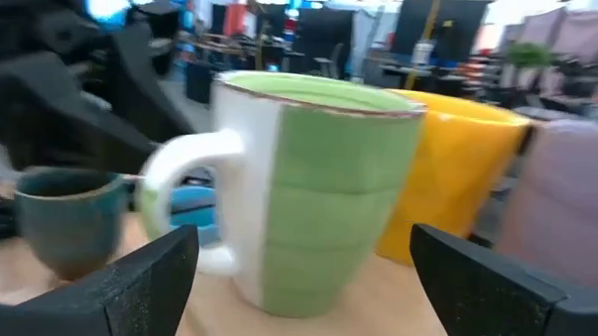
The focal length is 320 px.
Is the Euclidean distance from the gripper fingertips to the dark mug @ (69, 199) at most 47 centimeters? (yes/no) Yes
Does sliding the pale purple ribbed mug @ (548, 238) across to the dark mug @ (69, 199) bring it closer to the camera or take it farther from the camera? Farther
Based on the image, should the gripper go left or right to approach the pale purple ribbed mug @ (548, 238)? Right
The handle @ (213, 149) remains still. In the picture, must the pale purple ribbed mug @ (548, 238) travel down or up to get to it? Up
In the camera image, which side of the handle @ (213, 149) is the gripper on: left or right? Right
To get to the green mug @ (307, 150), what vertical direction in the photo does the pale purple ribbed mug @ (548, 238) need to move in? Up
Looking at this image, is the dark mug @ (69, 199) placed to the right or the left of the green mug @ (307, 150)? Left
